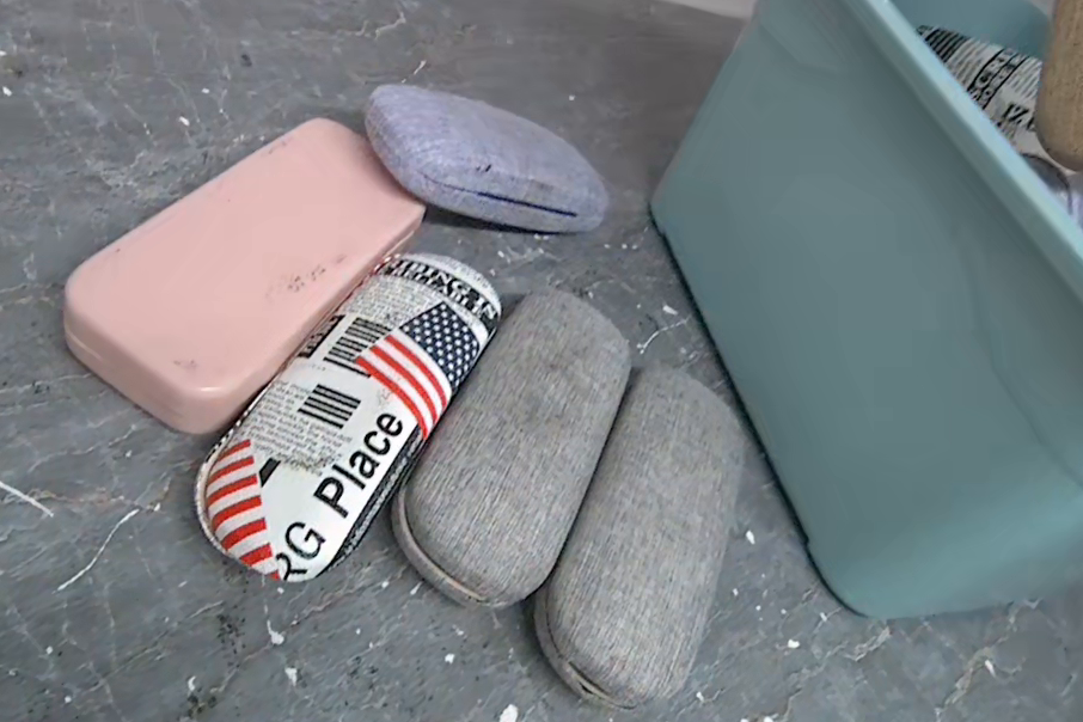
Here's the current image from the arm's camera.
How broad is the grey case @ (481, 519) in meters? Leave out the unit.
0.060

